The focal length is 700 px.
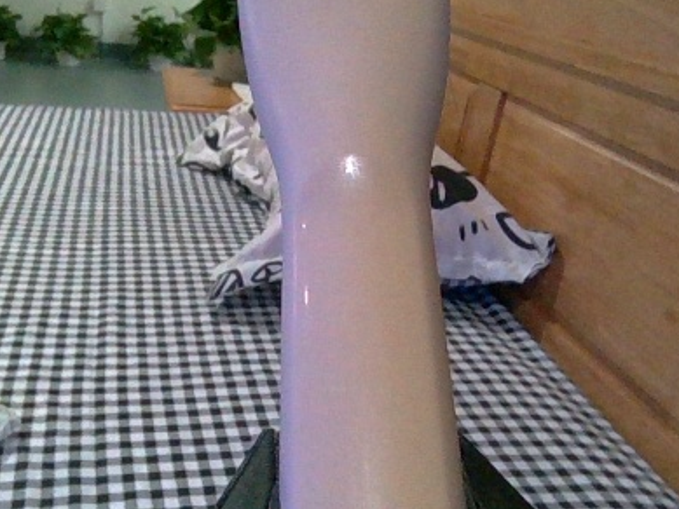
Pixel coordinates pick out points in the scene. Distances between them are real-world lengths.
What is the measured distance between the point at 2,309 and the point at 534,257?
0.609 meters

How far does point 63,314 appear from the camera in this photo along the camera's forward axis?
740 millimetres

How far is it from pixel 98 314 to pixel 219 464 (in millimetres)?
276

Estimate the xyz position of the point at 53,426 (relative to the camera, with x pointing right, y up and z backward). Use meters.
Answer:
(-0.244, -0.146, -0.570)

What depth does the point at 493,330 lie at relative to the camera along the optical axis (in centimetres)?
85.9

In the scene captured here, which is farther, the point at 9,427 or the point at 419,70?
the point at 9,427

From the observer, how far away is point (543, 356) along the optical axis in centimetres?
81.9

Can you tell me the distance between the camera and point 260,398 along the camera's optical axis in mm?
653

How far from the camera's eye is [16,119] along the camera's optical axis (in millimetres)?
1343

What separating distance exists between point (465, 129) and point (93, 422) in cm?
68.4

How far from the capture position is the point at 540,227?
33.89 inches

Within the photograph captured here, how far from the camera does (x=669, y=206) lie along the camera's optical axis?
0.674 metres

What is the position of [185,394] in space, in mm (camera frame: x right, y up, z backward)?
(-145, -132, -641)

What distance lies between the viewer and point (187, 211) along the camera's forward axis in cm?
104.9

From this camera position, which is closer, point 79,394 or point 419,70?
point 419,70

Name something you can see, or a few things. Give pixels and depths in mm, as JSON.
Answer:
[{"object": "pale glossy upright handle", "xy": [353, 189], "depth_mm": 102}]

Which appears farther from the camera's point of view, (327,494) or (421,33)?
(421,33)
